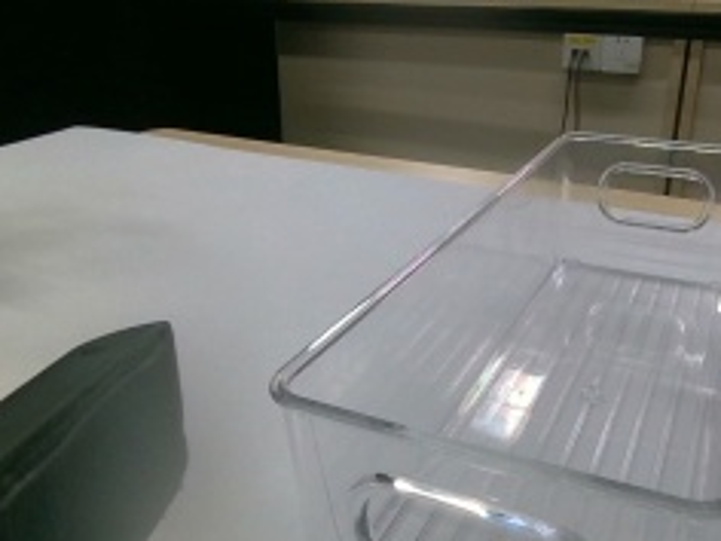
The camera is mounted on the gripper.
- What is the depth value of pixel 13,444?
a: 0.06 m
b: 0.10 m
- a
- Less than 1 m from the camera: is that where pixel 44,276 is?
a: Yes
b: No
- a
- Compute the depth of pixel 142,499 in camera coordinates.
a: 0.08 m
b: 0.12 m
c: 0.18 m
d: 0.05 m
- a
